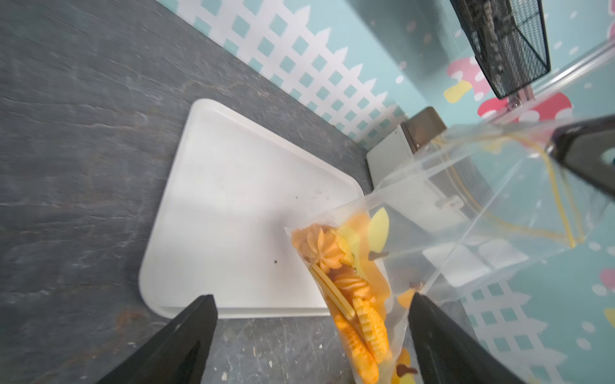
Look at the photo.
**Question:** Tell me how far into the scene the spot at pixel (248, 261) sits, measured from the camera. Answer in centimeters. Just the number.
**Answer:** 24.6

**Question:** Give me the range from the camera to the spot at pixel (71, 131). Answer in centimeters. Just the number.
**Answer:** 19.5

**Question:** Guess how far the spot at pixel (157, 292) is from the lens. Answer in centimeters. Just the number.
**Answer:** 17.8

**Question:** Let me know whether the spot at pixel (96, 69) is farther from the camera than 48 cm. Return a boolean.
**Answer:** False

